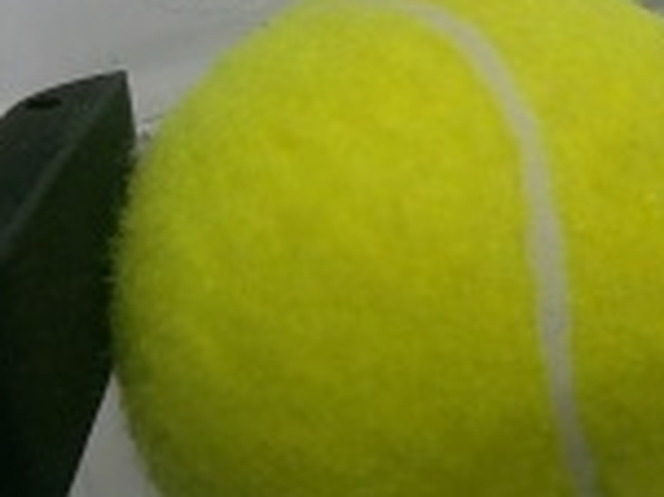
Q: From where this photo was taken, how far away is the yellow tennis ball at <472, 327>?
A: Around 7.7 centimetres
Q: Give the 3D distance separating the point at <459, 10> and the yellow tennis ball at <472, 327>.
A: Around 3.1 centimetres
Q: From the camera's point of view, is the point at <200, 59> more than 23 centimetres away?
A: No
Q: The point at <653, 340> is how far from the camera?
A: Around 7.8 centimetres
